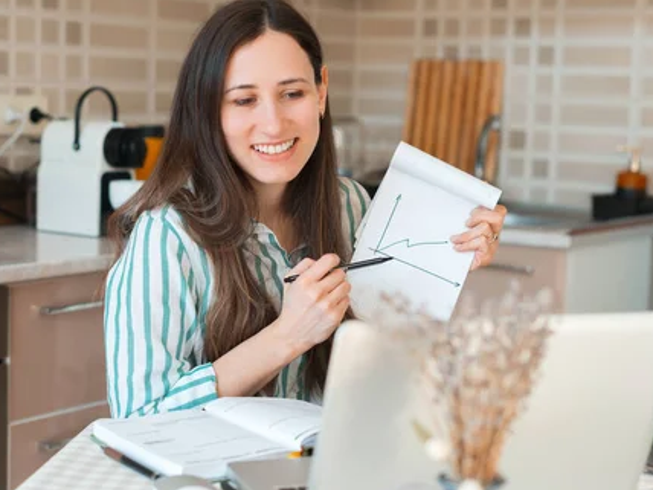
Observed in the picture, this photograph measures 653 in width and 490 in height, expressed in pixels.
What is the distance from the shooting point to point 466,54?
3638 millimetres

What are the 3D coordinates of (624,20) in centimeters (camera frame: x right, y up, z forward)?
(81, 61, 337)

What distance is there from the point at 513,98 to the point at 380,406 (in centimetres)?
268

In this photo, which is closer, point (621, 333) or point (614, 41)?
point (621, 333)

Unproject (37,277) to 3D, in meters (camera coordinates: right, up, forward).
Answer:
(-0.55, -0.06, 2.32)

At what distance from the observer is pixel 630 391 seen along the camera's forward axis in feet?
3.57

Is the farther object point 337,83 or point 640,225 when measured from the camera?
point 337,83

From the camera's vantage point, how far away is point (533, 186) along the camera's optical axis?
3563 millimetres

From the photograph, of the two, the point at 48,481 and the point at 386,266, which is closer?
the point at 48,481

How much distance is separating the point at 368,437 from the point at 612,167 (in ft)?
8.46

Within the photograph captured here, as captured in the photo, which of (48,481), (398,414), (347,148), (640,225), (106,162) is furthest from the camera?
(347,148)

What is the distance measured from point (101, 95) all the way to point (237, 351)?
1.66 m

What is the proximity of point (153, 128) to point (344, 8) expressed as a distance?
1.17m

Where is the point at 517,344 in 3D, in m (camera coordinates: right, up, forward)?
(0.14, -0.07, 0.89)

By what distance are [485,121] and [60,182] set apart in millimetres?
1350

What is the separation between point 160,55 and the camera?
3288 millimetres

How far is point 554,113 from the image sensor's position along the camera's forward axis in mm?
3513

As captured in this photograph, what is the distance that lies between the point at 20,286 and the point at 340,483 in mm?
1415

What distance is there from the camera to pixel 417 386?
0.99 metres

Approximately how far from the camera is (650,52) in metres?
3.35

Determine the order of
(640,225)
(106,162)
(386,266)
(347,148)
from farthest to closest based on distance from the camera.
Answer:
(347,148), (640,225), (106,162), (386,266)

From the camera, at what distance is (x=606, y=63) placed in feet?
11.2

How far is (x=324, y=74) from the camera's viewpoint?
190 cm
